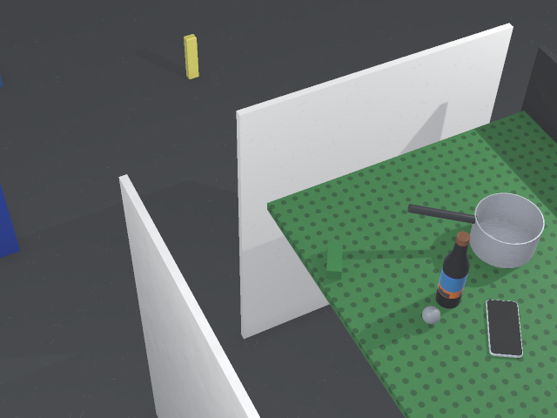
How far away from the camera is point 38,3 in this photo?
4.376m

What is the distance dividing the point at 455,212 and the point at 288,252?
74.3 centimetres

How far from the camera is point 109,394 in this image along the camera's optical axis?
9.803 ft

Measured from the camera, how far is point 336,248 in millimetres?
2309

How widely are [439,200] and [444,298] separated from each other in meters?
0.348

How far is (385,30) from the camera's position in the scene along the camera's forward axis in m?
4.283

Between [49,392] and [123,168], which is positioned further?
[123,168]

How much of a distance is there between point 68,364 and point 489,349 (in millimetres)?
1497

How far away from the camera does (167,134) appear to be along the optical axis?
3795 millimetres

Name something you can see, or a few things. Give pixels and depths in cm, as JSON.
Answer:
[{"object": "block", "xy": [334, 260], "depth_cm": 228.3}, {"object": "bottle", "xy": [453, 273], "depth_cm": 213.4}]

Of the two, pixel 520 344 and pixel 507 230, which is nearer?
pixel 520 344

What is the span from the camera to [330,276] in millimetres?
2277

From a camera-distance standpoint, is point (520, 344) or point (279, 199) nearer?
point (520, 344)

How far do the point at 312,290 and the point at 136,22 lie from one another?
5.885 feet

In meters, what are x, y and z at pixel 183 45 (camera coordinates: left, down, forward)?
(0.426, -0.730, 4.181)

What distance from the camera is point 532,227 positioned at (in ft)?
7.772

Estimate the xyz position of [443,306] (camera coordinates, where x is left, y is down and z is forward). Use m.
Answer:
(-0.394, 0.234, 2.232)

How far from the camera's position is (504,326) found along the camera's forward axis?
219.0cm
